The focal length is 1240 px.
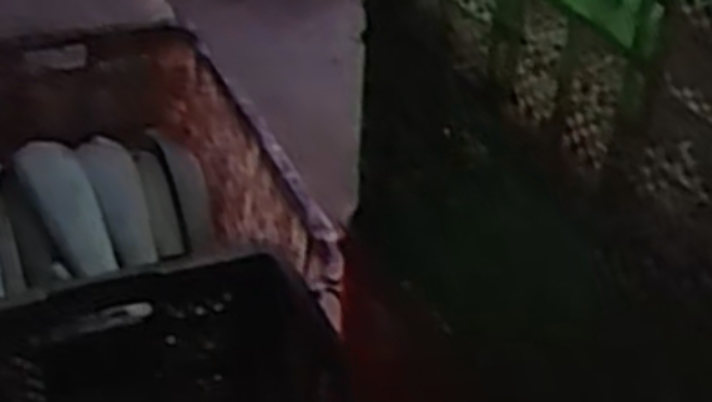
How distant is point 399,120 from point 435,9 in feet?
0.56

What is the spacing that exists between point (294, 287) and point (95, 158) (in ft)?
2.99

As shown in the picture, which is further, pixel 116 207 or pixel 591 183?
pixel 116 207

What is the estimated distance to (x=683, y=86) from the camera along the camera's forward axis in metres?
0.88

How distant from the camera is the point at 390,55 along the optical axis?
1.22m

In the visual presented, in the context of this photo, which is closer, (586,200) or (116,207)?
(586,200)

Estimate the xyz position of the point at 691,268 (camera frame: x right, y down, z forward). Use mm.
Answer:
(249, 50, 913)

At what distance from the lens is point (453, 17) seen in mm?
1109

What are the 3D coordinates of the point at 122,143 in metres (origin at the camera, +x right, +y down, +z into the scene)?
(-0.399, -0.097, 2.123)

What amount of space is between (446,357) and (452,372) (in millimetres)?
16

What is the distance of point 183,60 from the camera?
6.680 ft

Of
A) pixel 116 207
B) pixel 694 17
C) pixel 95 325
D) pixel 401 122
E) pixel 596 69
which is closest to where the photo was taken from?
pixel 694 17

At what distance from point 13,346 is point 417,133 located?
48.5 cm

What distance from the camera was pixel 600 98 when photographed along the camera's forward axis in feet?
3.19

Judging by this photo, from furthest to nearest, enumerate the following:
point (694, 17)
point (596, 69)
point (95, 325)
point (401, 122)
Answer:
point (95, 325) > point (401, 122) > point (596, 69) > point (694, 17)

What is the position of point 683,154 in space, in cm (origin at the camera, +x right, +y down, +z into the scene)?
(24.0, -3.4, 90.4)

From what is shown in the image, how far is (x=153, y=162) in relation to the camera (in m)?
2.10

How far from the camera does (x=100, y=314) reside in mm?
1379

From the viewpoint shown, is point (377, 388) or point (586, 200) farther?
point (377, 388)

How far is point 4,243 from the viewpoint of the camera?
202.6cm

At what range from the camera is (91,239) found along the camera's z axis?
2.05 metres

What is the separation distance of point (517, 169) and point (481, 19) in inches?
5.49

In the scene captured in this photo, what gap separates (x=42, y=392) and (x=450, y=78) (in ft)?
1.86
